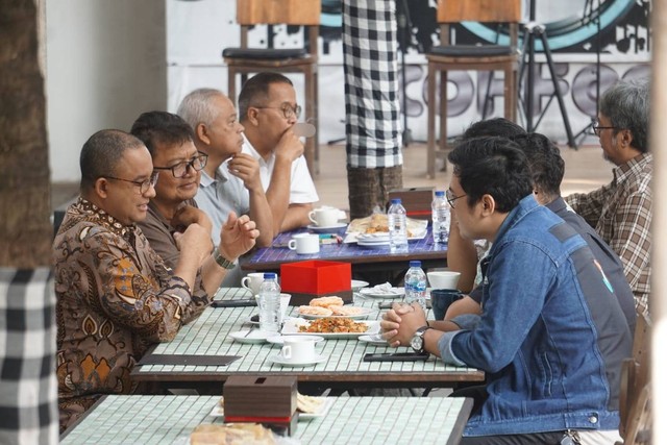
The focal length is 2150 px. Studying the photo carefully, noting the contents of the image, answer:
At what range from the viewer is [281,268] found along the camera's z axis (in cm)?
776

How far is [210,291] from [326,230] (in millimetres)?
3088

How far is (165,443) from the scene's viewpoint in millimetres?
5046

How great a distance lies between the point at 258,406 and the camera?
507 cm

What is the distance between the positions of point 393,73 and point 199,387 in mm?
6693

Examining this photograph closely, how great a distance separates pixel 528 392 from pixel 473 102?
1657cm

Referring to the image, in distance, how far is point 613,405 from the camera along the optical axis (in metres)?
6.08

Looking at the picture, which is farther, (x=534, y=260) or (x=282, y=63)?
(x=282, y=63)

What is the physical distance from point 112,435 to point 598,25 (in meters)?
17.6

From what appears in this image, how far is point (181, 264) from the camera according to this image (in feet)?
23.4

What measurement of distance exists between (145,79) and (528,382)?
44.9ft

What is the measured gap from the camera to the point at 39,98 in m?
3.68

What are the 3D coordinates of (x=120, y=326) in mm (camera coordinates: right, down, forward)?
(-650, 318, 6554)

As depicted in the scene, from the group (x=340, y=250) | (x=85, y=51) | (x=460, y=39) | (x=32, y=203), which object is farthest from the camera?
(x=460, y=39)

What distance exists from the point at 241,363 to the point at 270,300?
72cm

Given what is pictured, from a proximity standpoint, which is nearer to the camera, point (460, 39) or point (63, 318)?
point (63, 318)

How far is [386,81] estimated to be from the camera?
12.8 meters

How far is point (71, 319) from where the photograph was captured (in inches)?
256

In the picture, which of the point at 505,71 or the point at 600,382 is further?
the point at 505,71

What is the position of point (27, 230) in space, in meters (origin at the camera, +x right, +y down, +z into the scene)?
(-0.52, 0.01, 3.68)

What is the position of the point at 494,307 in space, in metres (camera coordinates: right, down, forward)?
(0.45, 0.24, 5.98)

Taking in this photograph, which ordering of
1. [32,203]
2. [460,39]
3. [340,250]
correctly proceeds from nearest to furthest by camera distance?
1. [32,203]
2. [340,250]
3. [460,39]

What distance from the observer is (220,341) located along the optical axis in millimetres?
6689
